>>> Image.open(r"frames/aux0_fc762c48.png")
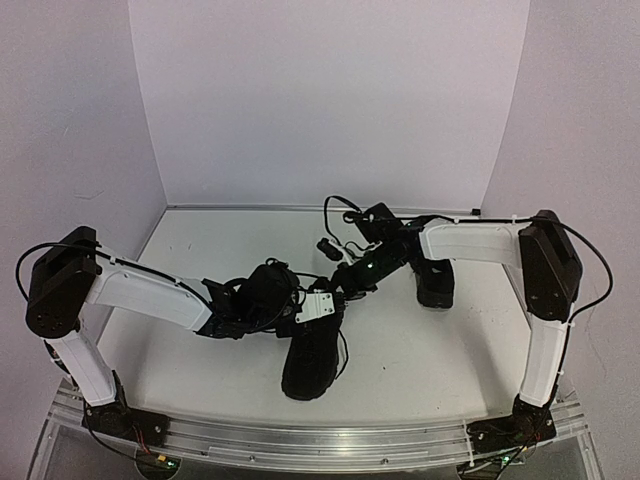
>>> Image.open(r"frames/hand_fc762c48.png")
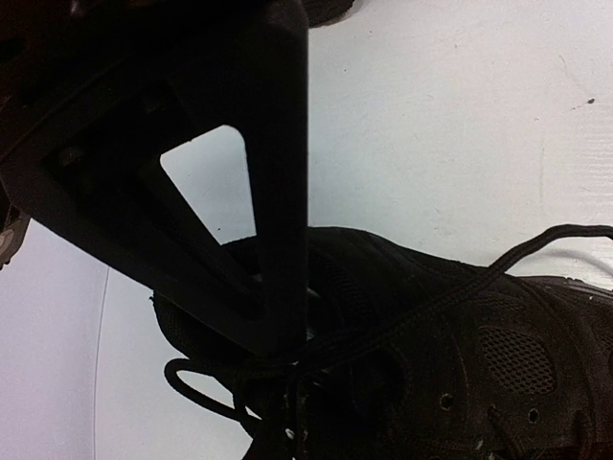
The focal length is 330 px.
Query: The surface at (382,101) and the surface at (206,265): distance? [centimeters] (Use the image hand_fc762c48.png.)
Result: approximately 18 cm
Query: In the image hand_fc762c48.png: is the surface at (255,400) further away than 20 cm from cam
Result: no
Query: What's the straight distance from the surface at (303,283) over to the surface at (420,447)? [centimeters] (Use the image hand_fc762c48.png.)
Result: approximately 5 cm
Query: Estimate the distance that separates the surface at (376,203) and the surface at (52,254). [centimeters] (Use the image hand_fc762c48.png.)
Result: approximately 52 cm
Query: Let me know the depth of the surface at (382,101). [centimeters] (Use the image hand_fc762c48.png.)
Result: approximately 21 cm
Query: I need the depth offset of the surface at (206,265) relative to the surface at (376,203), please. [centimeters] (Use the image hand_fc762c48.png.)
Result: approximately -12 cm
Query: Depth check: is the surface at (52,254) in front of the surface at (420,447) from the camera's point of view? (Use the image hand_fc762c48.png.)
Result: no
